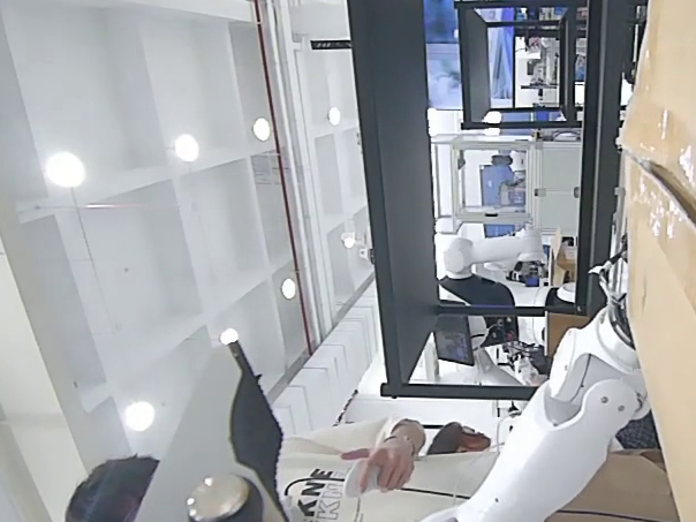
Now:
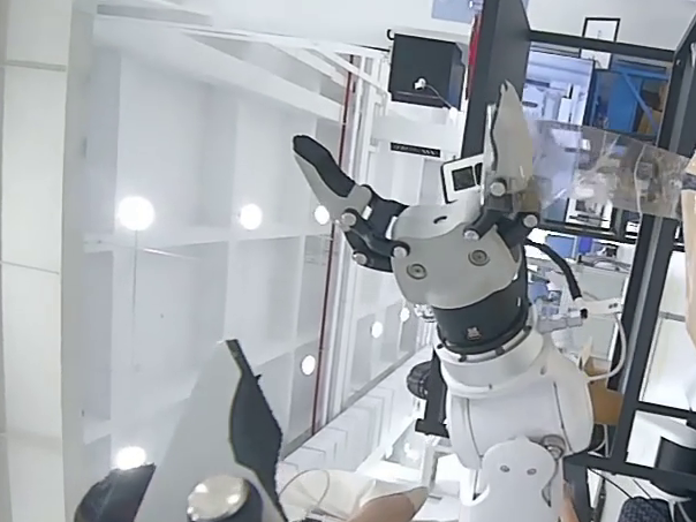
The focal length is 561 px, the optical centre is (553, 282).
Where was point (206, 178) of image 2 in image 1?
[129, 116]
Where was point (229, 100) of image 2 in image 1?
[128, 25]
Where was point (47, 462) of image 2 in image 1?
[56, 438]
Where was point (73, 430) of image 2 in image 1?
[70, 402]
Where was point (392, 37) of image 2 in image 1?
out of view
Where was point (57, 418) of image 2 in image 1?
[52, 391]
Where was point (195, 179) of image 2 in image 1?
[117, 120]
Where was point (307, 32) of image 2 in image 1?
out of view
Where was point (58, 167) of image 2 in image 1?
out of view
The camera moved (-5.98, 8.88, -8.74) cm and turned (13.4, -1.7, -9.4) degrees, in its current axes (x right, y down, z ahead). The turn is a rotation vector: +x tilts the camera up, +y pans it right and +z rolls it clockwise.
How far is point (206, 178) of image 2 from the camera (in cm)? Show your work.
Same point in image 1: (129, 116)
Lens distortion: too large to triangulate
Depth by eye ≈ 441.0 cm
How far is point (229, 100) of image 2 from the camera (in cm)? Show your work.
Same point in image 1: (128, 25)
Lens distortion: too large to triangulate
Depth by eye ≈ 443.5 cm
